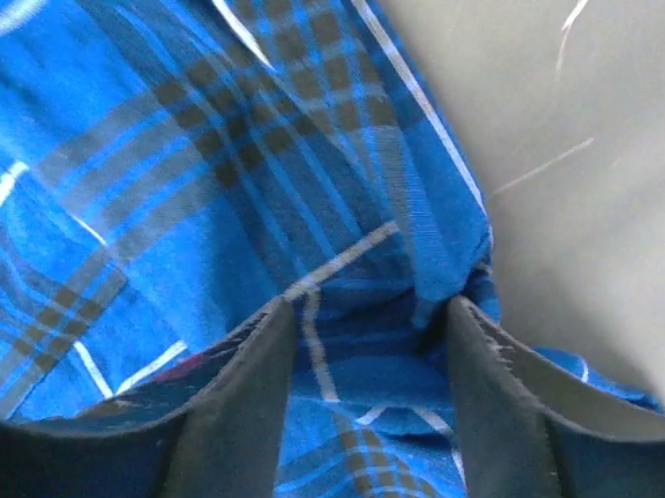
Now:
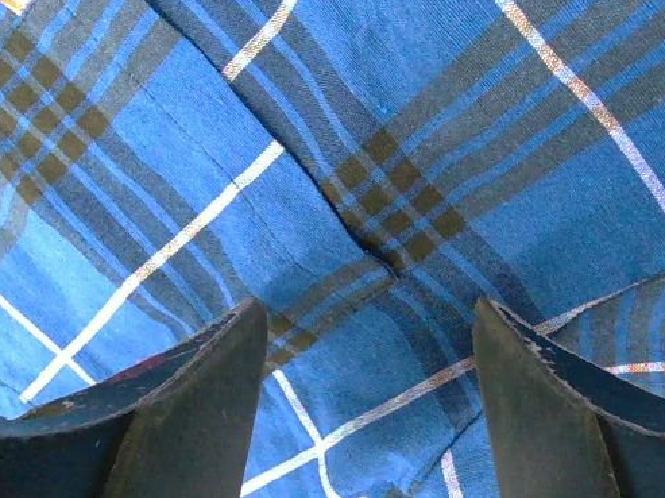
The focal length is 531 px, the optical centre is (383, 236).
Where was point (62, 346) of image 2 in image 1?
out of view
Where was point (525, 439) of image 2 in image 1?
on the gripper
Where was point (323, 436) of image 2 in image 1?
hidden
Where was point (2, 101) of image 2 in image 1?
out of view
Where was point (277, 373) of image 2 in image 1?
[74, 343]
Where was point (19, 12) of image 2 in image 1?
out of view
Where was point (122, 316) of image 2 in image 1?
out of view
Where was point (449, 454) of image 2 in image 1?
hidden
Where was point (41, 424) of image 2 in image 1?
on the gripper
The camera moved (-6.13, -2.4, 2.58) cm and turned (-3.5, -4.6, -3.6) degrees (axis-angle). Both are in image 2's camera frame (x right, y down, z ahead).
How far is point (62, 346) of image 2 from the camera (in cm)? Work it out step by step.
In image 1: out of view, so can't triangulate
Depth ≈ 18.2 cm
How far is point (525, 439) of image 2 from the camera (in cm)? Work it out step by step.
In image 1: it moves with the camera, so can't triangulate
Depth ≈ 10.0 cm
